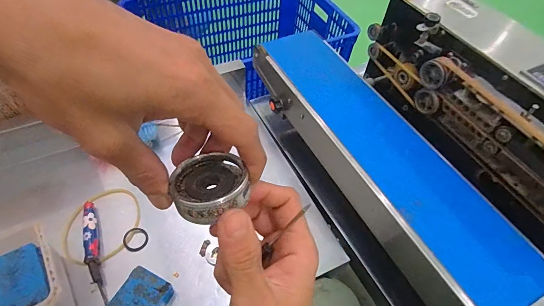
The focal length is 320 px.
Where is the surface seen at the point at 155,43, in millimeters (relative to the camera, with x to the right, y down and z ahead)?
(-54, -51, 149)

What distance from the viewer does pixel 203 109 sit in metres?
0.16

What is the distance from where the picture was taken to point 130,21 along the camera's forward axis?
14.8cm

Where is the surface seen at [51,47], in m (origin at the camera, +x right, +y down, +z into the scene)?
(-0.088, -0.042, 0.126)

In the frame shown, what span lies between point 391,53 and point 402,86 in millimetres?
96

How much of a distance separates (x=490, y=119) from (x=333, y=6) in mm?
628

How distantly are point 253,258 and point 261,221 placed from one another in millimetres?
57

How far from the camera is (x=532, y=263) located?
0.43 m

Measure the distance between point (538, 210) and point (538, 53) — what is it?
0.28 metres

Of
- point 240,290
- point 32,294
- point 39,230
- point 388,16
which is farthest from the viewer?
point 388,16

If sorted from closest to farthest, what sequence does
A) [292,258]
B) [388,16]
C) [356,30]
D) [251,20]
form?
[292,258], [388,16], [356,30], [251,20]

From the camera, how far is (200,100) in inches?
6.08

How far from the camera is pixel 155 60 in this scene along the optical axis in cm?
14.4

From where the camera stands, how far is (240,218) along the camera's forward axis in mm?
181

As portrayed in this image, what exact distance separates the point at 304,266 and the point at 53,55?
179mm

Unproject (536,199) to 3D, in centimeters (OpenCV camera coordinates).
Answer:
(40.6, 7.2, 50.2)

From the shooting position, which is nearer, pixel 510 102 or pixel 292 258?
pixel 292 258

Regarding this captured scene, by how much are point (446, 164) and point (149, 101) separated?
543 mm

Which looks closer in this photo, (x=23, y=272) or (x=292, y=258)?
(x=292, y=258)

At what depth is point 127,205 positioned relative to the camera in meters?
0.69

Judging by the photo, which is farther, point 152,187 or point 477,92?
point 477,92

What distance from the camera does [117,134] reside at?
0.15 meters

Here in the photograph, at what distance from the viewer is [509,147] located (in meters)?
0.50
